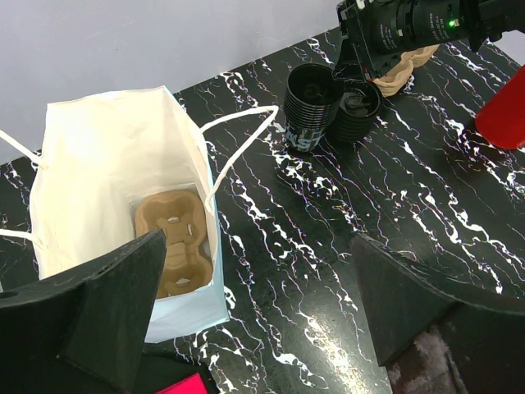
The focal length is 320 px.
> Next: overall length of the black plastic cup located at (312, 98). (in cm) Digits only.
14.5
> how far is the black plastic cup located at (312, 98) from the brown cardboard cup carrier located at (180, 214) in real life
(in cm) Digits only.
30.0
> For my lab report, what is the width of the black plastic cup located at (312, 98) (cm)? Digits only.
8.2
